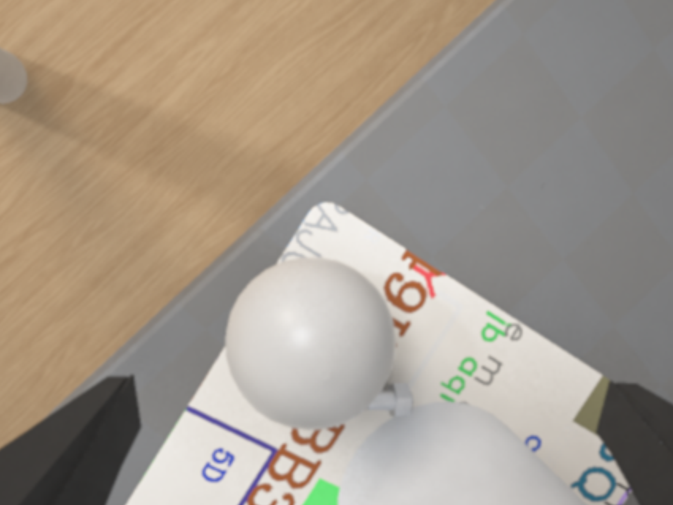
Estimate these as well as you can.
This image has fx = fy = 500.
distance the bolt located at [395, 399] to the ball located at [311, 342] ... 7.4 cm
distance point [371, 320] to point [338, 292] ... 1.3 cm
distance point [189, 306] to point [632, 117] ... 19.7 cm
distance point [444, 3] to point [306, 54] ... 29.0 cm
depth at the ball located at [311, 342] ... 14.1 cm
